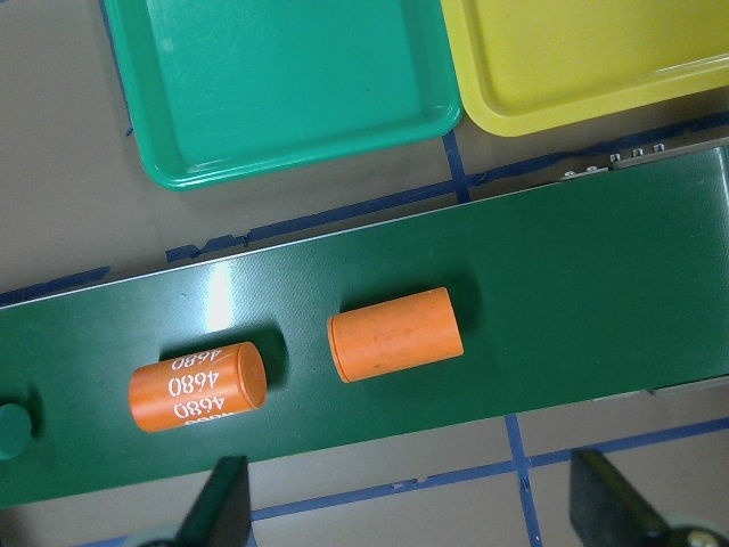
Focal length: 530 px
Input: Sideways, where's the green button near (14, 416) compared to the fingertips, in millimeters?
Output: Looks like 273 mm left.
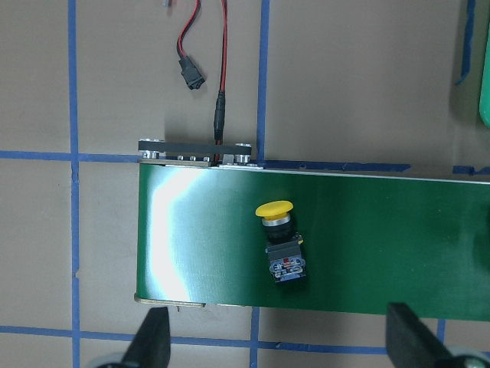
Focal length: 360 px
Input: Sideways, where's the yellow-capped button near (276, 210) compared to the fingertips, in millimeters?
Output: Looks like 16 mm right.
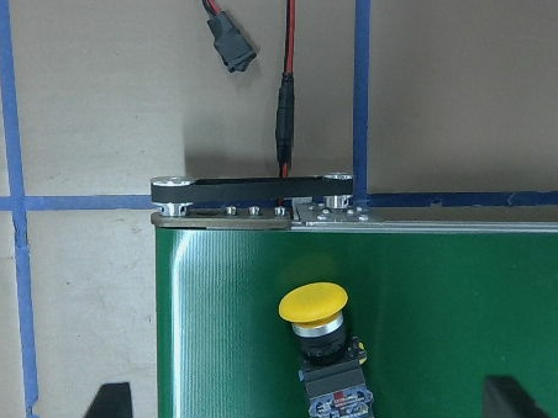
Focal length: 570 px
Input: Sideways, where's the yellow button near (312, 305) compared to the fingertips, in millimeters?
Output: Looks like 18 mm right.
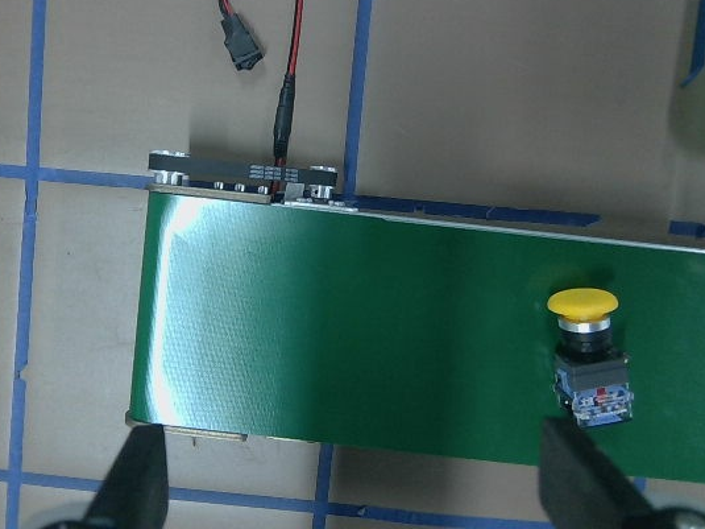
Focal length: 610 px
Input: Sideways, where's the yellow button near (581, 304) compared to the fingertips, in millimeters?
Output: Looks like 156 mm right.
